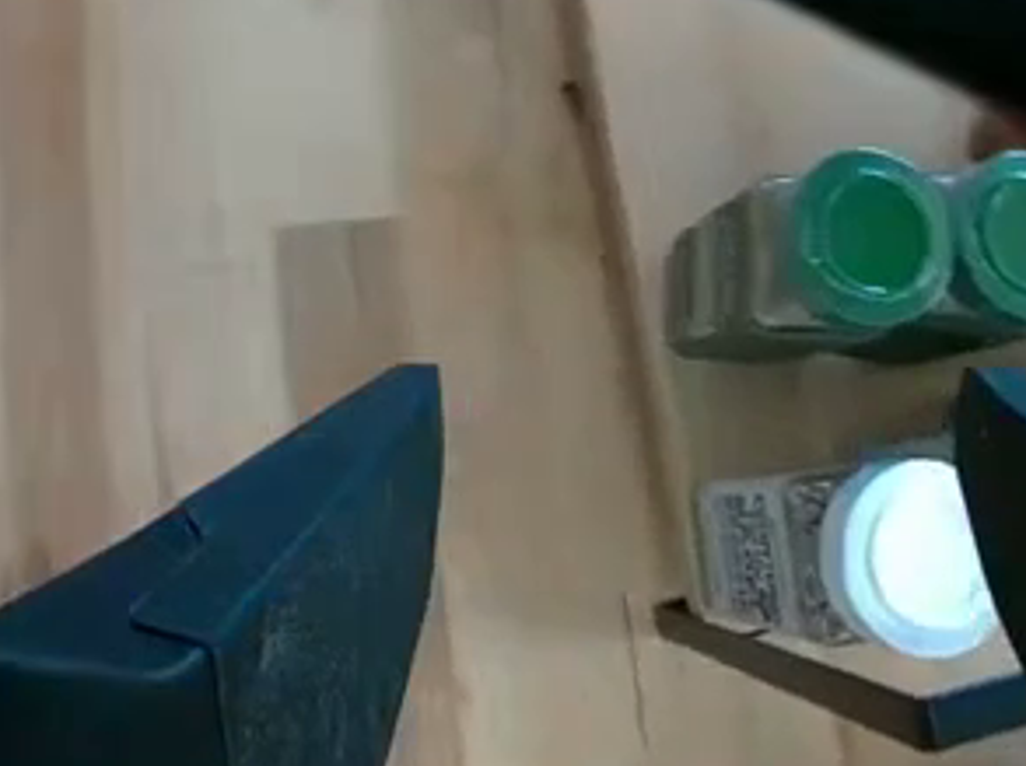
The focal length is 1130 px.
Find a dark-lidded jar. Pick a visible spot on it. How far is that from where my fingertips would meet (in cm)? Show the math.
Where the fingertips would meet: at (706, 411), depth: about 10.9 cm
Dark-lidded jar: at (807, 271), depth: about 27.6 cm
Ahead = object depth - fingertip depth = 27.6 - 10.9 = 16.7 cm
Right of the fingertips: about 4.1 cm
Down from the fingertips: about -0.6 cm
Distance = sqrt(ahead^2 + right^2 + down^2) = sqrt(16.7^2 + 4.1^2 + (-0.6)^2) = 17.2 cm
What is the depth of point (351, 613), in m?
0.078
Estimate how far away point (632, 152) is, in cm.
38.3
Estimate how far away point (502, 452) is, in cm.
39.6
